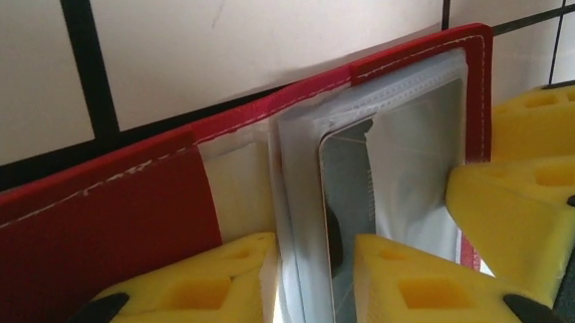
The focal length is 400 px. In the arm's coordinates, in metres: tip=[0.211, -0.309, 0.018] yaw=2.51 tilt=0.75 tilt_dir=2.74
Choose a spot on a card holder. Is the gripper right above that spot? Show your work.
Card holder: pixel (101, 216)
Where the gripper would land: (315, 252)
Gap right in the image ≈ -0.041 m
Gap up in the image ≈ 0.026 m
Image right, in the arm's axes = (cos(yaw), sin(yaw)) = (cos(2.51), sin(2.51)) = (-0.807, 0.590)
Image up, in the arm's axes = (-sin(yaw), cos(yaw)) = (-0.590, -0.807)
Move = gap right × image right + gap up × image up = -0.041 × (-0.807, 0.590) + 0.026 × (-0.590, -0.807) = (0.018, -0.045) m
Target = tip + move = (0.211, -0.309) + (0.018, -0.045) = (0.229, -0.354) m
Length of the move = √(0.018² + (-0.045)²) = 0.048 m
Lined up (within 0.02 m)? 0.048 ≥ 0.02, so no
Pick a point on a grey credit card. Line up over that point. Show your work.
Grey credit card: pixel (346, 177)
Where the gripper would land: (315, 252)
Gap right in the image ≈ 0.008 m
Gap up in the image ≈ 0.018 m
Image right, in the arm's axes = (cos(yaw), sin(yaw)) = (cos(2.51), sin(2.51)) = (-0.807, 0.590)
Image up, in the arm's axes = (-sin(yaw), cos(yaw)) = (-0.590, -0.807)
Move = gap right × image right + gap up × image up = 0.008 × (-0.807, 0.590) + 0.018 × (-0.590, -0.807) = (-0.017, -0.010) m
Target = tip + move = (0.211, -0.309) + (-0.017, -0.010) = (0.194, -0.319) m
Length of the move = √((-0.017)² + (-0.010)²) = 0.01972 m
Lined up before moving (within 0.02 m)? 0.01972 < 0.02, so yes
